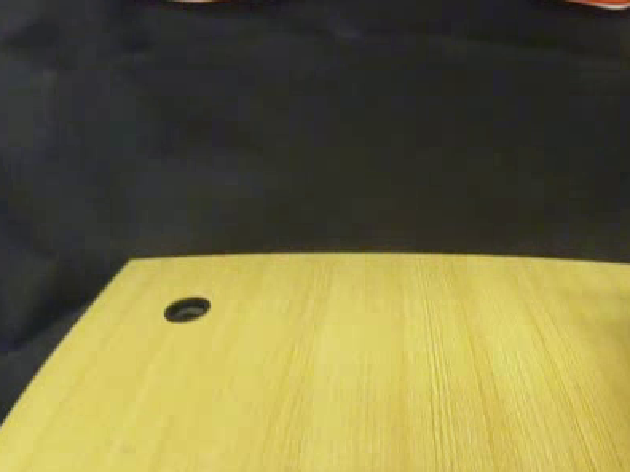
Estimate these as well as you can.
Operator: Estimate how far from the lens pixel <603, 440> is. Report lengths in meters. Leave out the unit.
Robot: 0.292
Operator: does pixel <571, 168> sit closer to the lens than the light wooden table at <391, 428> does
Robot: No.
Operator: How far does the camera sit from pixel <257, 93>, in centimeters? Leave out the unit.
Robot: 50.7
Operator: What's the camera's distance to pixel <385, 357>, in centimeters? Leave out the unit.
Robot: 40.5
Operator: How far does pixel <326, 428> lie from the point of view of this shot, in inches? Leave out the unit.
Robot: 13.0
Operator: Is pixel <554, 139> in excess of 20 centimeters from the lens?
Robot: Yes.
